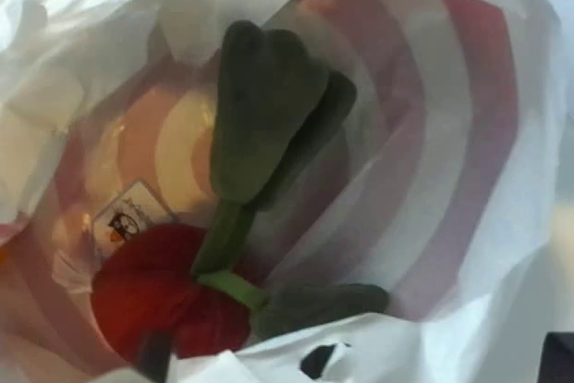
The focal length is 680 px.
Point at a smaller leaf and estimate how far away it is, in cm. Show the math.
Pixel: (322, 304)
Edges: (253, 318), (383, 289)
Size in pixels = √((383 - 253)² + (318 - 289)²) = 133 px
Real size ≈ 6.7 cm
Depth = focal length × real size / size in pixels = 680 × 6.7 / 133 = 34.3 cm
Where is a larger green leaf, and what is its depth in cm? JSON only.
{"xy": [262, 121], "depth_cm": 31.2}
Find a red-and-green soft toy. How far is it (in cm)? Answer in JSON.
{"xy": [224, 237], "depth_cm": 34.3}
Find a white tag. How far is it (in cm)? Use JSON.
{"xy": [128, 211], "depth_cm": 38.4}
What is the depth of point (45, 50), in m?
0.253
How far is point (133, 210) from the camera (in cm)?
38.3
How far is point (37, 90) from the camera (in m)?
0.263
